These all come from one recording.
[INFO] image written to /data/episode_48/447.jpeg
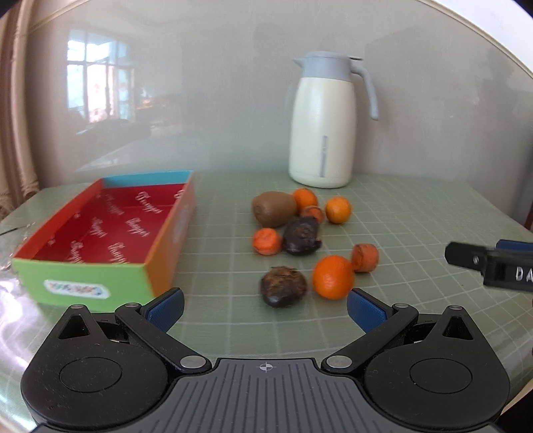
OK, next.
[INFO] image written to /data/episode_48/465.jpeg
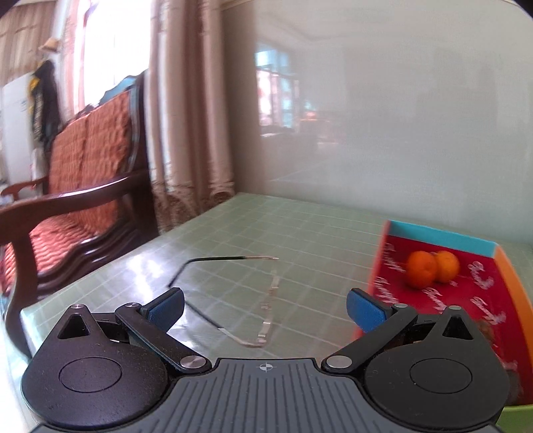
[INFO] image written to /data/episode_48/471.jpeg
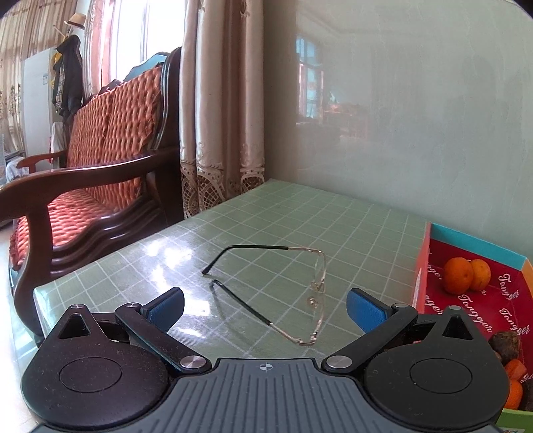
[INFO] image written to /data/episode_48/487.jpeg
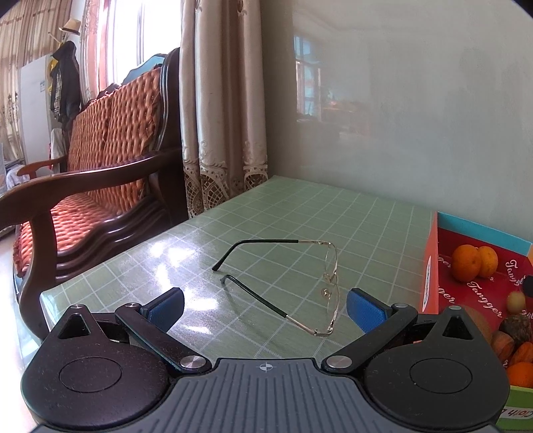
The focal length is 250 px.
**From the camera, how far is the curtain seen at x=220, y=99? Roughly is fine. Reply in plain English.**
The z-distance from the camera to the curtain seen at x=220, y=99 is 20 inches.

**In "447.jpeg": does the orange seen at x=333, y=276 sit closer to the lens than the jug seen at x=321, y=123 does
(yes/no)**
Yes

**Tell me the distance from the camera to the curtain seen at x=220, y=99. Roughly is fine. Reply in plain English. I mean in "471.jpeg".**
In camera coordinates, the curtain seen at x=220, y=99 has a depth of 20 inches.

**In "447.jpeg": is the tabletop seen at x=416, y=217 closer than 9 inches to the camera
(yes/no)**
No

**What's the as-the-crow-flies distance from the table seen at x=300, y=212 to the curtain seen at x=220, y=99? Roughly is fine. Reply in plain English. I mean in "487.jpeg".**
The straight-line distance between the table seen at x=300, y=212 and the curtain seen at x=220, y=99 is 13 inches.

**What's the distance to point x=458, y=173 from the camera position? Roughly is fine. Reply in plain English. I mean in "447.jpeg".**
Point x=458, y=173 lies at roughly 23 inches from the camera.

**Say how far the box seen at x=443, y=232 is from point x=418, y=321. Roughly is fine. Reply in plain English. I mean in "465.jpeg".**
From the box seen at x=443, y=232 to point x=418, y=321 it is 10 inches.

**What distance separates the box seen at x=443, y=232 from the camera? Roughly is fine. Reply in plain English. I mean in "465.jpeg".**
The box seen at x=443, y=232 lies at roughly 10 inches from the camera.

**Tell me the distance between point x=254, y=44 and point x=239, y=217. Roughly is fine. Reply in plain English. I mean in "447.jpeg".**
Point x=254, y=44 and point x=239, y=217 sit about 16 inches from each other.

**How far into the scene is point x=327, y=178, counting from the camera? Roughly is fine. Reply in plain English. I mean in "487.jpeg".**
The estimated depth of point x=327, y=178 from the camera is 23 inches.

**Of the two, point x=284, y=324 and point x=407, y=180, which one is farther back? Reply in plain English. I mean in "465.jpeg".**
Between point x=284, y=324 and point x=407, y=180, the more distant from the lens is point x=407, y=180.

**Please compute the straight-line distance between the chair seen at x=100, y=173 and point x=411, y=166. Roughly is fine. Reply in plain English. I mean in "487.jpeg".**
Measured point to point, the chair seen at x=100, y=173 and point x=411, y=166 are 27 inches apart.

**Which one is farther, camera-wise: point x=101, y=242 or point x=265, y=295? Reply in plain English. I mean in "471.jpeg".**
When point x=101, y=242 and point x=265, y=295 are compared by camera distance, the farther is point x=101, y=242.

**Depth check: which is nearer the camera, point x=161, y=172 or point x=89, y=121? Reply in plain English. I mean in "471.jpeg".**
From the camera's viewpoint, the closer of point x=161, y=172 and point x=89, y=121 is point x=161, y=172.

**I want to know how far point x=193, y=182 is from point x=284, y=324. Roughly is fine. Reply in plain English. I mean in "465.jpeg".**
The estimated distance from point x=284, y=324 to point x=193, y=182 is 19 inches.

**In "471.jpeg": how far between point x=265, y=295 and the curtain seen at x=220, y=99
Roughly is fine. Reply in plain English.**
The straight-line distance between point x=265, y=295 and the curtain seen at x=220, y=99 is 18 inches.

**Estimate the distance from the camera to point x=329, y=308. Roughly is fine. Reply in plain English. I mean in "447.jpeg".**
The estimated depth of point x=329, y=308 from the camera is 8 inches.

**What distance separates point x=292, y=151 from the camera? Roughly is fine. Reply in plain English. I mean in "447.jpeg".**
The distance from the camera to point x=292, y=151 comes out to 19 inches.

